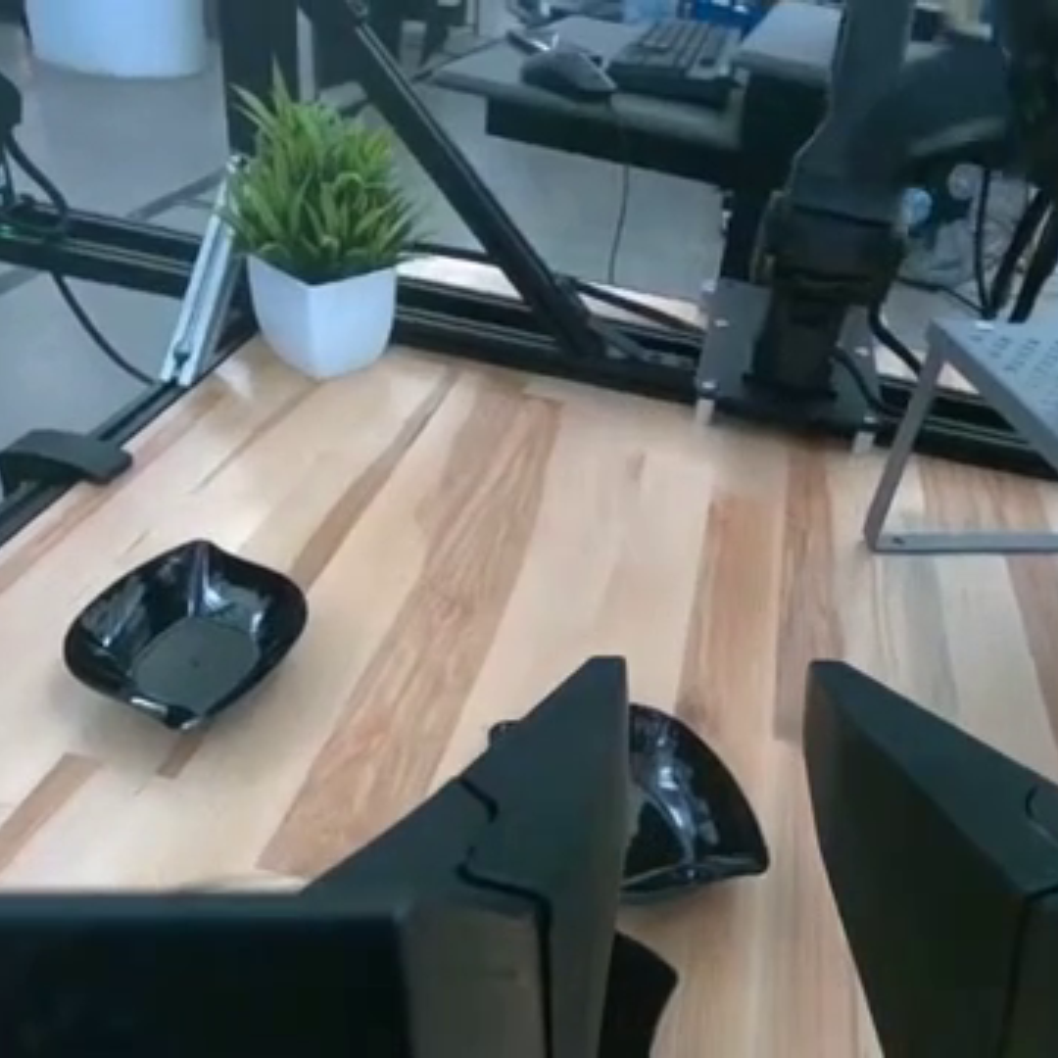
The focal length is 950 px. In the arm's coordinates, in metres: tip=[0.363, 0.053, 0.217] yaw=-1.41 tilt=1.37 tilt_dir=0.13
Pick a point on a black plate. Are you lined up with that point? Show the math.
Black plate: at (671, 800)
Going straight down, the gripper lands: below the image
Gap right in the image ~ 0.034 m
Gap up in the image ~ 0.156 m
Image right, in the arm's axes = (cos(yaw), sin(yaw)) = (cos(-1.41), sin(-1.41)) = (0.160, -0.987)
Image up, in the arm's axes = (-sin(yaw), cos(yaw)) = (0.987, 0.160)
Move = gap right * image right + gap up * image up = 0.034 * (0.160, -0.987) + 0.156 * (0.987, 0.160) = (0.159, -0.009) m
Target = tip + move = (0.363, 0.053) + (0.159, -0.009) = (0.522, 0.044) m
Length of the move = sqrt(0.159**2 + (-0.009)**2) = 0.159 m
Lined up (within 0.02 m)? 0.159 >= 0.02, so no
